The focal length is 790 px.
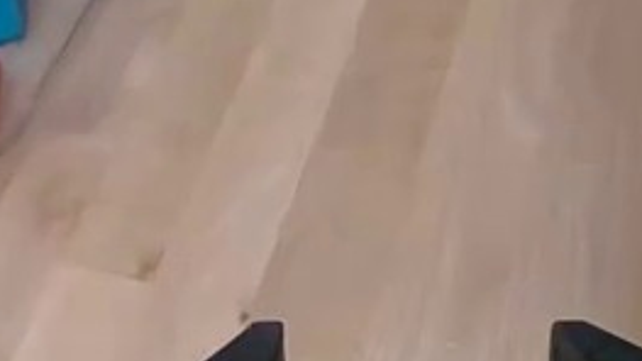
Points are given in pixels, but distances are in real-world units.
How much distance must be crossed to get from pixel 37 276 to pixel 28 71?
0.123 m

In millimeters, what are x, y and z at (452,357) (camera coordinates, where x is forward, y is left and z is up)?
(281, -47, -64)

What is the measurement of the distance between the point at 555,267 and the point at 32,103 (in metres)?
0.265

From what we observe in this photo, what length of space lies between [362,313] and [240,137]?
0.105 meters

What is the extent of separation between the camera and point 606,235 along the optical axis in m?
0.292

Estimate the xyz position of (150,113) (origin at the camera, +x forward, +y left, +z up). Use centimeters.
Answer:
(37.9, 8.1, 3.1)

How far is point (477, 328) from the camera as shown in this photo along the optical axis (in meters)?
0.285

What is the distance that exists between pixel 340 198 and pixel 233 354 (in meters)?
0.238

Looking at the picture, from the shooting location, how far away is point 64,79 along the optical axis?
0.404 meters

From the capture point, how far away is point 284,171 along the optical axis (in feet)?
1.123

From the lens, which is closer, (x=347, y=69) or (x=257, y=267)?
(x=257, y=267)

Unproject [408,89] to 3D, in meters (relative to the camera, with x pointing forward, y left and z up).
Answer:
(0.351, -0.039, 0.040)

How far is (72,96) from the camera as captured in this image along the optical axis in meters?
0.397

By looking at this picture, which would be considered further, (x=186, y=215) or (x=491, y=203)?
(x=186, y=215)

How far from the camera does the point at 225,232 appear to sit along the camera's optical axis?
33.2cm

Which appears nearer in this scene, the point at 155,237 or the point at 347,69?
the point at 155,237

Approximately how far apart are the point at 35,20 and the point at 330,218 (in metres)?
0.216

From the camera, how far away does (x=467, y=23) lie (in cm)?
36.4

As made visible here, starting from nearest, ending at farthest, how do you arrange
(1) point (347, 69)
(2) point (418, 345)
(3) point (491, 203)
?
(2) point (418, 345), (3) point (491, 203), (1) point (347, 69)

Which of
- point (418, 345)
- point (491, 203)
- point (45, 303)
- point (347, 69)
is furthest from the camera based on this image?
point (347, 69)

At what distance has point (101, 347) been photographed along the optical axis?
1.040ft

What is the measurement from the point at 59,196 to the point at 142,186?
0.041 metres

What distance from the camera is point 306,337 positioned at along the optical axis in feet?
0.978
